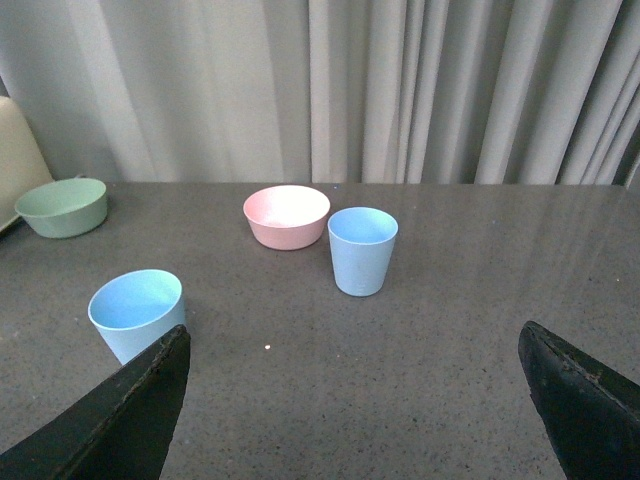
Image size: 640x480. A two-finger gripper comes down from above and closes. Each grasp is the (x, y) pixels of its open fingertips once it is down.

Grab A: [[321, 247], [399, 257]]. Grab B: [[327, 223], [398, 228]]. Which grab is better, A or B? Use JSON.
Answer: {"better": "A", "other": "slips"}

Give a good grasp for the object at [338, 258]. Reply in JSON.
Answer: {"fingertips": [[322, 243], [400, 247]]}

